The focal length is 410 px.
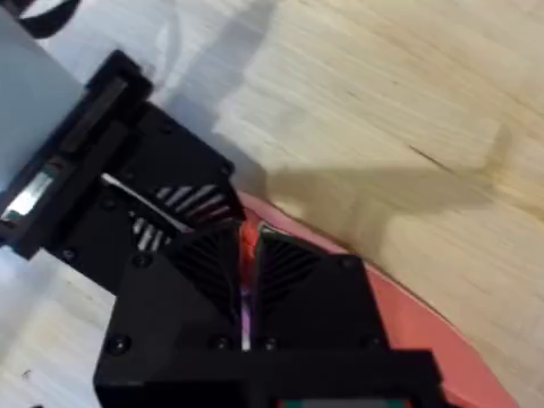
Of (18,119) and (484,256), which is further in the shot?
(484,256)

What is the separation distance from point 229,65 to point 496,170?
8.18 inches

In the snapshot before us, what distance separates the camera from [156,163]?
18.7 centimetres

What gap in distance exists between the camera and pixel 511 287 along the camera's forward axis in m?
0.307

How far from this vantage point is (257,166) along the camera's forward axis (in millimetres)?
313

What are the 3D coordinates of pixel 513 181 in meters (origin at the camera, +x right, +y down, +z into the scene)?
(0.170, -0.016, 0.305)

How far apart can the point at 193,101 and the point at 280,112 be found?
2.66 inches

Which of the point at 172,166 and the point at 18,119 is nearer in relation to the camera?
the point at 18,119

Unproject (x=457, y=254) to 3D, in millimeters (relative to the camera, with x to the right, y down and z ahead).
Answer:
(132, 36, 308)

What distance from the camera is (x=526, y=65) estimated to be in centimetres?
30.3

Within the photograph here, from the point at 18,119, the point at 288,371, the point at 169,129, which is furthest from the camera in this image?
the point at 169,129

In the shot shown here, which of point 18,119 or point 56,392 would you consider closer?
point 18,119

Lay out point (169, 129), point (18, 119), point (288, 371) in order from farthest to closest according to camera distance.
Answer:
point (169, 129), point (18, 119), point (288, 371)

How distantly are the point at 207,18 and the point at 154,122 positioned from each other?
16.5 centimetres

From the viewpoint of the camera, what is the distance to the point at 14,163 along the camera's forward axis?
0.159m

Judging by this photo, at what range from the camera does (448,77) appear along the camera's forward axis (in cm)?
30.5

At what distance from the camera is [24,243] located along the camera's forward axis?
0.164 m

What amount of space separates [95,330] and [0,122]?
227 mm

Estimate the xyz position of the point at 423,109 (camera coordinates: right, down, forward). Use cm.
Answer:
(10.8, -6.8, 30.7)

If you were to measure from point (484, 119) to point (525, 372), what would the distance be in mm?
182

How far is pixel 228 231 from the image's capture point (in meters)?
0.182

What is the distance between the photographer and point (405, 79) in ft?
1.006

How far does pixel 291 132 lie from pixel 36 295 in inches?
9.51
